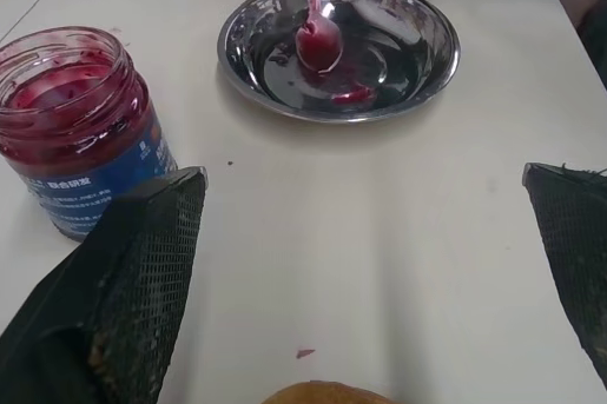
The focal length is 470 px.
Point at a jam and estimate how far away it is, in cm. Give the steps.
Position in the image: (73, 154)
Edges: (11, 165), (135, 71)
Apparent size = √((135 − 11)² + (165 − 71)²) = 156 px
Actual size ≈ 5.4 cm
Depth = focal length × actual size / apparent size = 470 × 5.4 / 156 = 16.3 cm
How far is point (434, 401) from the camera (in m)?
0.164
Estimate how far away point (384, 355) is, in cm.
17.5
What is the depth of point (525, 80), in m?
0.286
